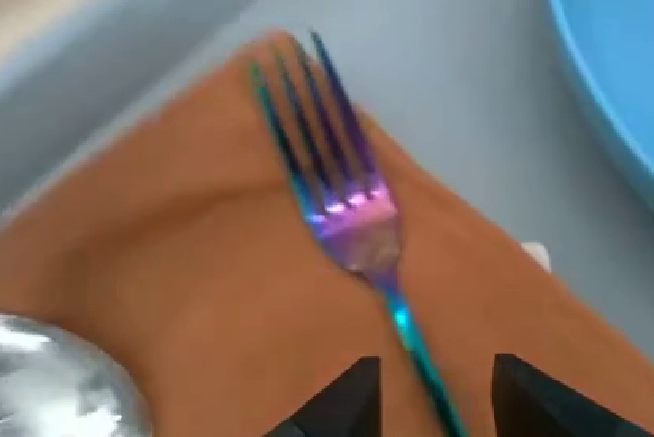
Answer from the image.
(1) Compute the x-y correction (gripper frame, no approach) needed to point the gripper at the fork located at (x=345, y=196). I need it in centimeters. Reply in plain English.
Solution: Aligning the claw with the fork located at (x=345, y=196) in the end effector's frame takes 2.6 cm to the left and 2.9 cm up.
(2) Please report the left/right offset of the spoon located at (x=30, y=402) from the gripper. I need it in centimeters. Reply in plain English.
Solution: The horizontal offset in the image from the tool tip to the spoon located at (x=30, y=402) is 10.4 cm to the left.
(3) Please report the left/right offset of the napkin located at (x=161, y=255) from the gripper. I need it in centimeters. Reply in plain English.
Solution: The horizontal offset in the image from the tool tip to the napkin located at (x=161, y=255) is 8.1 cm to the left.
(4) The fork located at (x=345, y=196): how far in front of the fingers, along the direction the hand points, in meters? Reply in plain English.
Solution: The remaining forward travel before the fingers are even with the fork located at (x=345, y=196) is 0.060 m.
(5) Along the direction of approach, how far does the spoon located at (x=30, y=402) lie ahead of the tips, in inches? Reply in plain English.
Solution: Depth-wise, along the approach, the spoon located at (x=30, y=402) lies in front of the fingers by 0.6 in.
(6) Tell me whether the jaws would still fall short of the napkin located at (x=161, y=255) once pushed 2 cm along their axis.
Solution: yes
